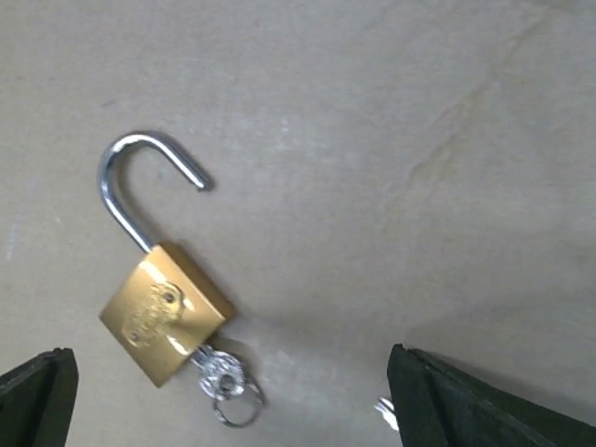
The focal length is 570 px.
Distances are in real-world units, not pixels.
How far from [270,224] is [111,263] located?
0.06 m

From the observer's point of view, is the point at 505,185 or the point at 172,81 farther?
the point at 172,81

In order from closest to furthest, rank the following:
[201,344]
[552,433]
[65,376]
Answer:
[552,433] < [65,376] < [201,344]

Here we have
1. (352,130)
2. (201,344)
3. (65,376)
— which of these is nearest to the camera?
(65,376)

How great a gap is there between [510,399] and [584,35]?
8.3cm

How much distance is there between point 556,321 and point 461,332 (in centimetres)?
2.2

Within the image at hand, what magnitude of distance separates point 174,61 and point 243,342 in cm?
8.7

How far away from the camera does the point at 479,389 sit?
0.11m

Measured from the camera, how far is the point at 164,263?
167mm

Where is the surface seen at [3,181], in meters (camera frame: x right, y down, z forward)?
(-0.108, -0.016, 0.197)

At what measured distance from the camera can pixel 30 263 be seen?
19.8 centimetres

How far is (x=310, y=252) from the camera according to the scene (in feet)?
0.53

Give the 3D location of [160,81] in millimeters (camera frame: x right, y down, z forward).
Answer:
(-42, -43, 171)

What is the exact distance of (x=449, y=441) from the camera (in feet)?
0.35

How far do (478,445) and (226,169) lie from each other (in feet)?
0.34

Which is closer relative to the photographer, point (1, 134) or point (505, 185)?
point (505, 185)

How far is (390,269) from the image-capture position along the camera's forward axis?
0.15 meters

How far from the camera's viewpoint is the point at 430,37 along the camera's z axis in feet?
0.47

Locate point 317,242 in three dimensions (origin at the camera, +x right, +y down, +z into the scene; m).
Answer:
(0.005, 0.005, 0.160)

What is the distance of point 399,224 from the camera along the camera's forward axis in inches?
5.99

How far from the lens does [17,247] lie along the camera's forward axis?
19.9cm

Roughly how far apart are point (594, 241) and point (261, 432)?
0.351ft

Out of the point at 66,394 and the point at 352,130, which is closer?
the point at 66,394
